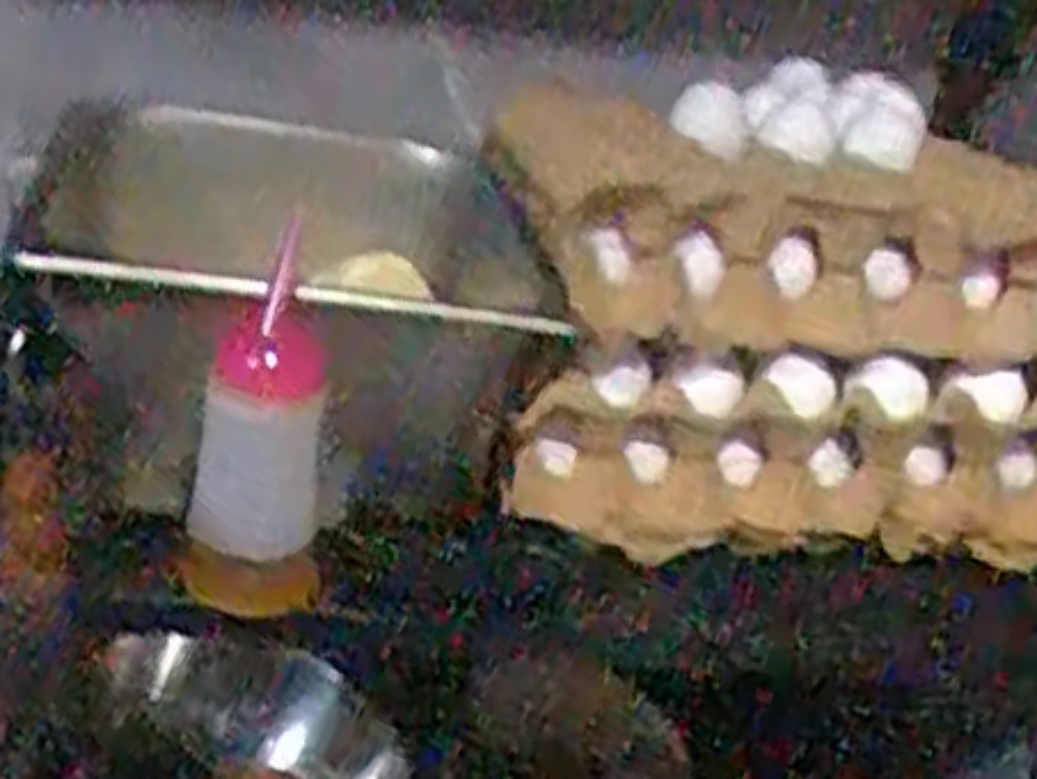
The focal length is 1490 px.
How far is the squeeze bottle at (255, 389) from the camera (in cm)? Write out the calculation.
Edge pixels: (299, 216), (246, 560)
Physical span ≈ 15.6 cm
Span in the image = √((299 − 246)² + (560 − 216)²) = 348 px
Distance = focal length × physical span / span in the image = 1490 × 15.6 / 348 = 66.8 cm
